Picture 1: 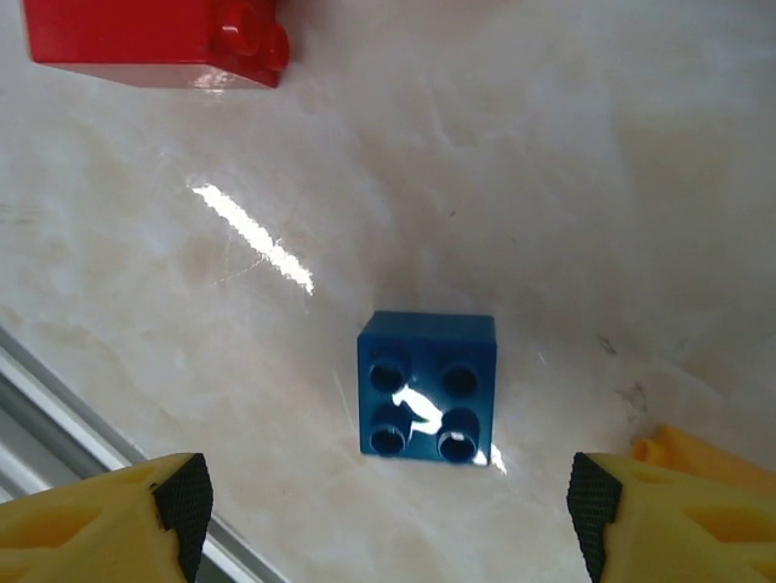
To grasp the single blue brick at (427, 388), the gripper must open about 3.1 cm.
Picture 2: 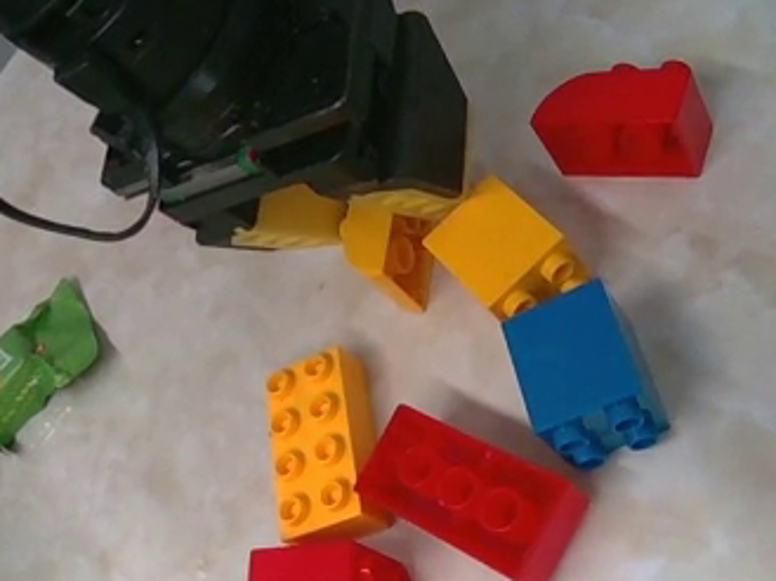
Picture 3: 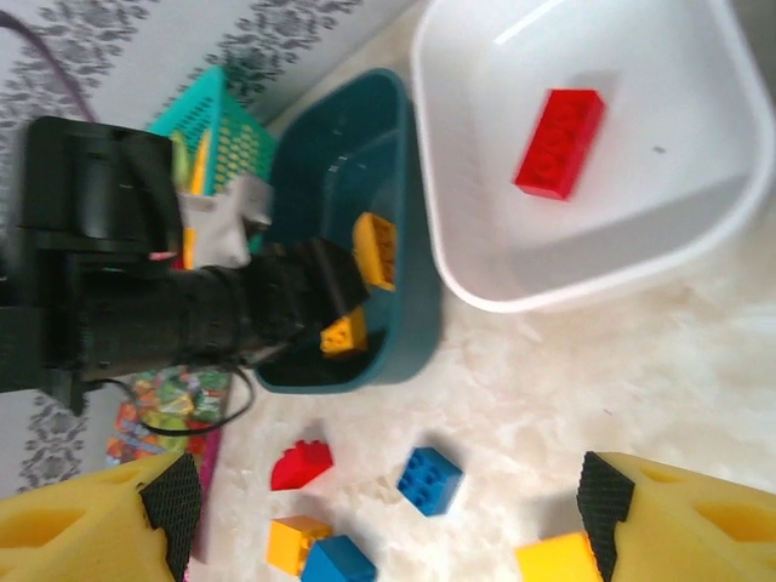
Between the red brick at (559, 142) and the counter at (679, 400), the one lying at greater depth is the red brick.
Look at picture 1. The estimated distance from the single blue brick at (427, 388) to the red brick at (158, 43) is 8.7 cm.
